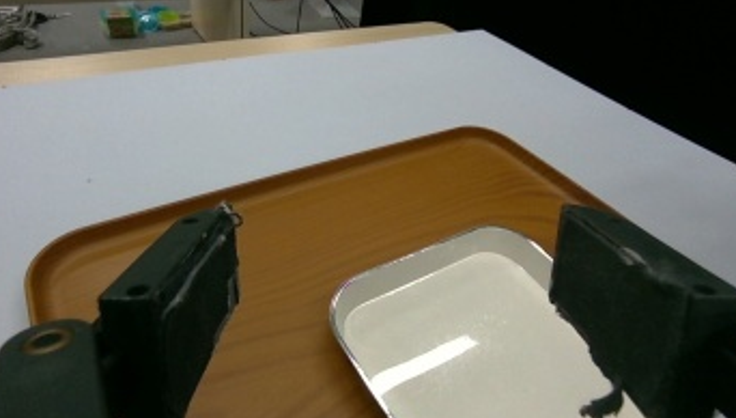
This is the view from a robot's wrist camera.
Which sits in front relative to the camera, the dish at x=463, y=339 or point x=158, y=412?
Point x=158, y=412

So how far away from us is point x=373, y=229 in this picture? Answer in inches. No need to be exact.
Roughly 13 inches

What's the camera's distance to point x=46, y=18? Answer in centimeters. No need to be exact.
Roughly 210 centimeters

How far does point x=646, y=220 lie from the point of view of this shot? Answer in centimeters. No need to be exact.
Roughly 39 centimeters

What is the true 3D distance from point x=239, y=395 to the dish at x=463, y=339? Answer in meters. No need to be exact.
Roughly 0.12 meters

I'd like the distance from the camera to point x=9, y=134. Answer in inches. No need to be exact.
Roughly 14 inches

